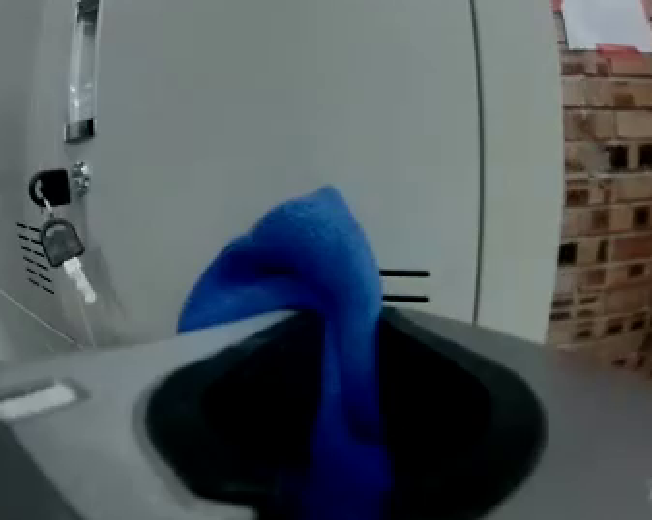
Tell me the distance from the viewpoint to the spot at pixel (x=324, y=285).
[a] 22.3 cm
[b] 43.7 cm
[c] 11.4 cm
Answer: c
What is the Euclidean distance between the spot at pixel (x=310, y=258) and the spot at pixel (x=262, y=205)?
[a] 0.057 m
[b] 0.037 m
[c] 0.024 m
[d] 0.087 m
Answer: b
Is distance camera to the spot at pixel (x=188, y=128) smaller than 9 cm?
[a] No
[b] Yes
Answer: a
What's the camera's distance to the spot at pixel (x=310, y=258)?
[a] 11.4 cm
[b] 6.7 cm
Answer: a
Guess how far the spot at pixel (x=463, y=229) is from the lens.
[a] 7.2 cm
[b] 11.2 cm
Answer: b
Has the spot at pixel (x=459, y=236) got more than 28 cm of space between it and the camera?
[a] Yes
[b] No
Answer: b
